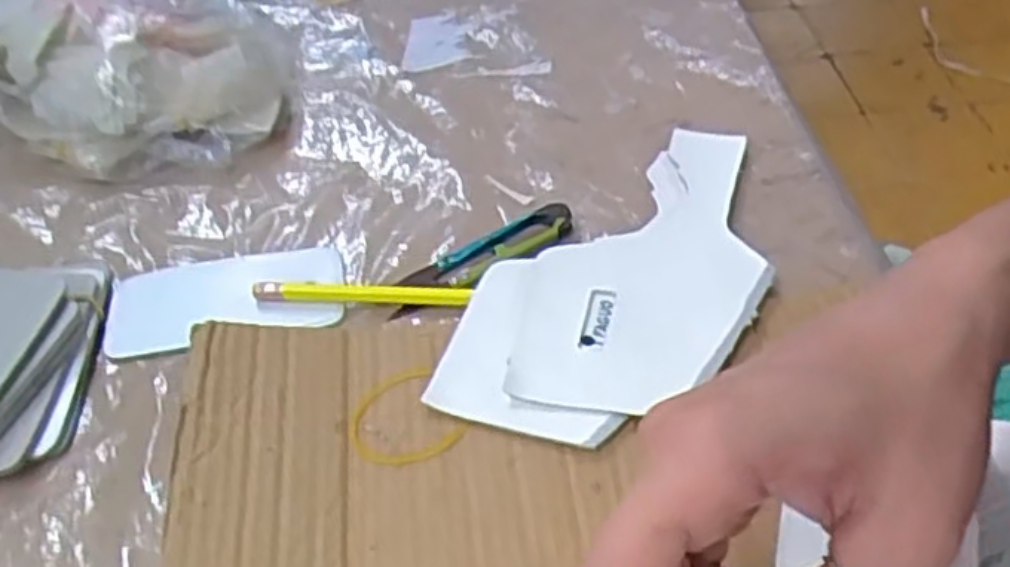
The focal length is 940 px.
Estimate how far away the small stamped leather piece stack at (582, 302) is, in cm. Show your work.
Endpoints: (421, 401), (743, 161)
Real span ≈ 17.7 cm
Apparent span = √((743 − 421)² + (401 − 161)²) = 402 px
Distance = focal length × real span / apparent span = 940 × 17.7 / 402 = 41.4 cm
